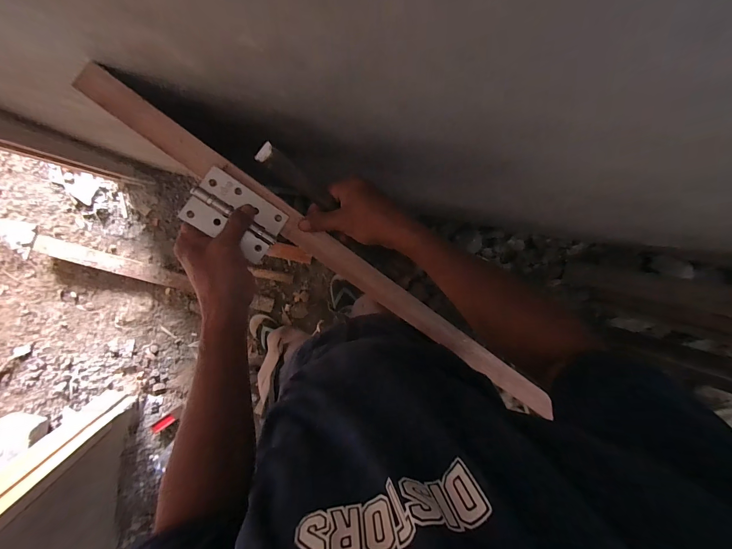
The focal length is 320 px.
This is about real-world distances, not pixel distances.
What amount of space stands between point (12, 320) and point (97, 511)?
75.8cm

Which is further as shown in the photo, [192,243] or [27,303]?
[27,303]

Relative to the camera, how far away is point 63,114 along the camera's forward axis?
669mm

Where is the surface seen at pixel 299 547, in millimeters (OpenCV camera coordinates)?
(-43, 177, 205)

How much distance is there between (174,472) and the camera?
30.4 cm

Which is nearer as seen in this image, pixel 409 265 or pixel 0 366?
pixel 409 265

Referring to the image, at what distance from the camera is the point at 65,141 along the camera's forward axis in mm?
738

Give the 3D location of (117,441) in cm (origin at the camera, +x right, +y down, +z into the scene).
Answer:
(-87.6, 59.0, 111.5)

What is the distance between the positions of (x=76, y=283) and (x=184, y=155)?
120.3 centimetres

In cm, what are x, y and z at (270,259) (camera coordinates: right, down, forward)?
(-37.5, -5.7, 124.6)

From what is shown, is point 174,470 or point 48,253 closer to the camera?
point 174,470

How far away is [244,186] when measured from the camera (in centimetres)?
37.5

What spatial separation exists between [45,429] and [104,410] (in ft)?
0.893

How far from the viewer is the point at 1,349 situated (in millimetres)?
1156

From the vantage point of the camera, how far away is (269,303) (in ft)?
4.080

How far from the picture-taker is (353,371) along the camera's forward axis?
36.6cm

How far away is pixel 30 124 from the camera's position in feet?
2.146

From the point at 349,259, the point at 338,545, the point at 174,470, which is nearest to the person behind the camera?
the point at 338,545

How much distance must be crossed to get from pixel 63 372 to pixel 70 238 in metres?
0.505

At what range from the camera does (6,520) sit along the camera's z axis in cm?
69.9

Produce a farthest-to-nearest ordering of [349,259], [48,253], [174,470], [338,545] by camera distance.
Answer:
[48,253]
[349,259]
[174,470]
[338,545]

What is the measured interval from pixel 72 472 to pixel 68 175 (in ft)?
3.157

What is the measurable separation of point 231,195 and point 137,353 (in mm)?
1182
